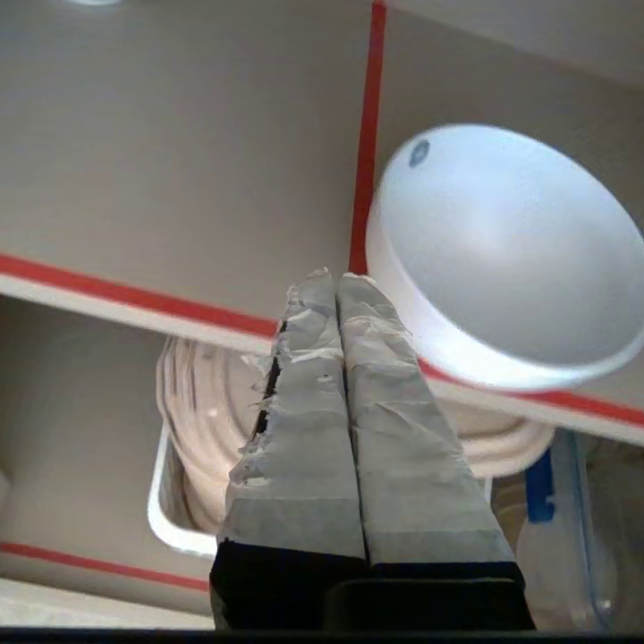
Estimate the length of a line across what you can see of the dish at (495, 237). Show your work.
Real size ≈ 11.8 cm
Edges: (428, 130), (584, 380)
Size in the image = √((584 - 428)² + (380 - 130)²) = 295 px
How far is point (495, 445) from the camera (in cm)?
35.3
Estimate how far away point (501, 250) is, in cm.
26.3
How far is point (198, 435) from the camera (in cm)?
34.0
